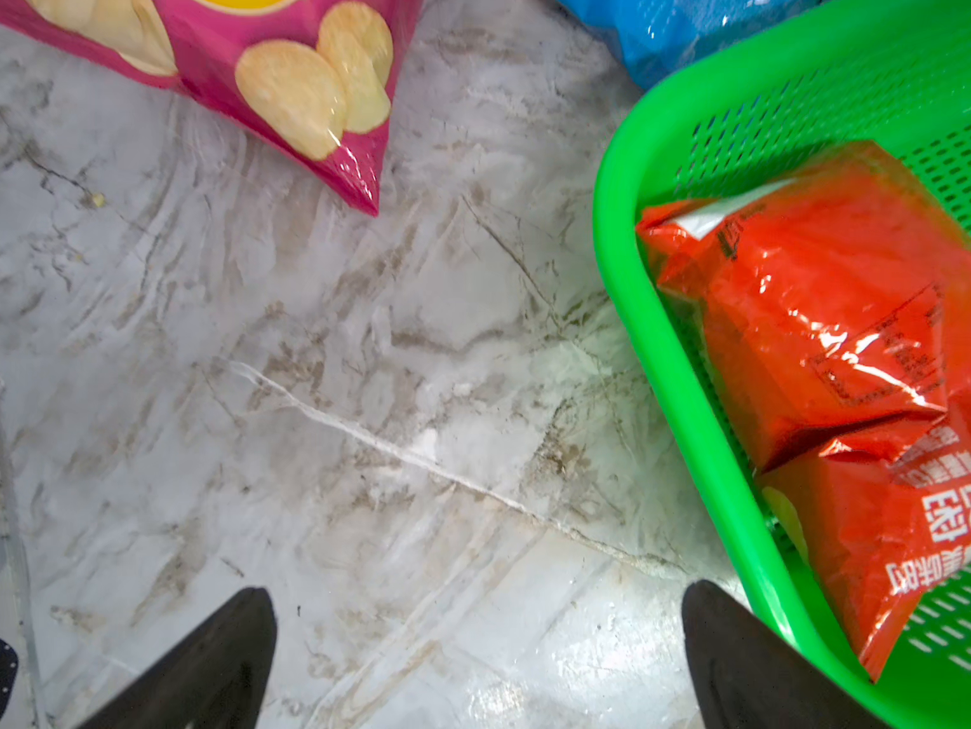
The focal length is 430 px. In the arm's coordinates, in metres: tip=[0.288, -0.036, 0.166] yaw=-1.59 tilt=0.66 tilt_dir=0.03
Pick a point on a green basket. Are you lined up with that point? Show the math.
Green basket: at (947, 63)
Spot straight below the gripper: (486, 510)
Offset right in the picture ≈ 0.232 m
Offset up in the picture ≈ 0.208 m
Picture right, in the arm's axes = (cos(yaw), sin(yaw)) = (cos(-1.59), sin(-1.59)) = (-0.019, -1.000)
Picture up, in the arm's axes = (-sin(yaw), cos(yaw)) = (1.000, -0.019)
Move = offset right * picture right + offset up * picture up = 0.232 * (-0.019, -1.000) + 0.208 * (1.000, -0.019) = (0.204, -0.236) m
Goal = tip + move = (0.288, -0.036) + (0.204, -0.236) = (0.492, -0.272) m
Length of the move = sqrt(0.204^2 + (-0.236)^2) = 0.312 m
Lined up (within 0.02 m)? 0.312 >= 0.02, so no
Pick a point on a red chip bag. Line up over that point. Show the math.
Red chip bag: at (884, 359)
Spot straight below the gripper: (486, 510)
Offset right in the picture ≈ 0.151 m
Offset up in the picture ≈ 0.063 m
Picture right, in the arm's axes = (cos(yaw), sin(yaw)) = (cos(-1.59), sin(-1.59)) = (-0.019, -1.000)
Picture up, in the arm's axes = (-sin(yaw), cos(yaw)) = (1.000, -0.019)
Move = offset right * picture right + offset up * picture up = 0.151 * (-0.019, -1.000) + 0.063 * (1.000, -0.019) = (0.060, -0.152) m
Goal = tip + move = (0.288, -0.036) + (0.060, -0.152) = (0.348, -0.188) m
Length of the move = sqrt(0.060^2 + (-0.152)^2) = 0.163 m
Lined up before the move (within 0.02 m)? 0.163 >= 0.02, so no
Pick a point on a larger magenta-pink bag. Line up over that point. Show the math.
Larger magenta-pink bag: at (282, 44)
Spot straight below the gripper: (486, 510)
Offset right in the picture ≈ -0.097 m
Offset up in the picture ≈ 0.217 m
Picture right, in the arm's axes = (cos(yaw), sin(yaw)) = (cos(-1.59), sin(-1.59)) = (-0.019, -1.000)
Picture up, in the arm's axes = (-sin(yaw), cos(yaw)) = (1.000, -0.019)
Move = offset right * picture right + offset up * picture up = -0.097 * (-0.019, -1.000) + 0.217 * (1.000, -0.019) = (0.219, 0.093) m
Goal = tip + move = (0.288, -0.036) + (0.219, 0.093) = (0.507, 0.057) m
Length of the move = sqrt(0.219^2 + 0.093^2) = 0.238 m
Lined up before the move (within 0.02 m)? 0.238 >= 0.02, so no
